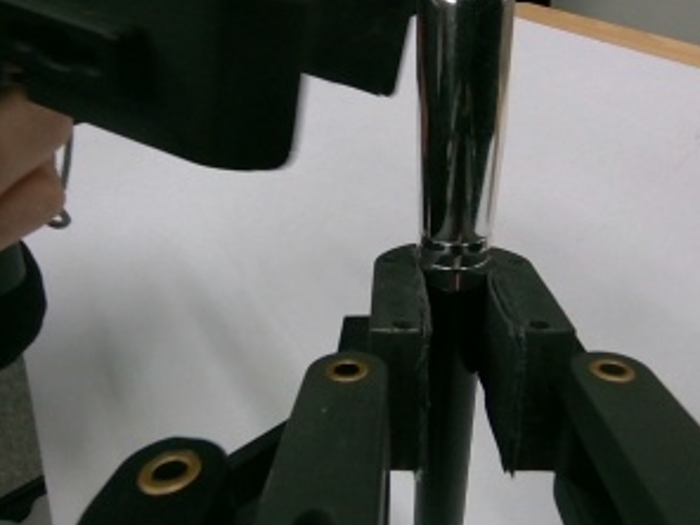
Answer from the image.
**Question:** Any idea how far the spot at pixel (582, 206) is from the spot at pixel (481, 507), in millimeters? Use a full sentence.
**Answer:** The real-world distance between the spot at pixel (582, 206) and the spot at pixel (481, 507) is approximately 182 mm.

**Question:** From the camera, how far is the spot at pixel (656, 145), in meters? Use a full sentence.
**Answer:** In camera coordinates, the spot at pixel (656, 145) has a depth of 0.317 m.

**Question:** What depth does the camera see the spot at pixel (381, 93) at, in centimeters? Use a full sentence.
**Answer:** In this image, the depth of the spot at pixel (381, 93) is roughly 11.9 cm.

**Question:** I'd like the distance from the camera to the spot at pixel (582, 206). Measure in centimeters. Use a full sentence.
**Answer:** Along the camera's viewing axis, the spot at pixel (582, 206) is 28.3 cm out.

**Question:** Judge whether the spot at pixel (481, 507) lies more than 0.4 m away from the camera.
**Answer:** No

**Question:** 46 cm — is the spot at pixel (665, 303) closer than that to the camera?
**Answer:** Yes

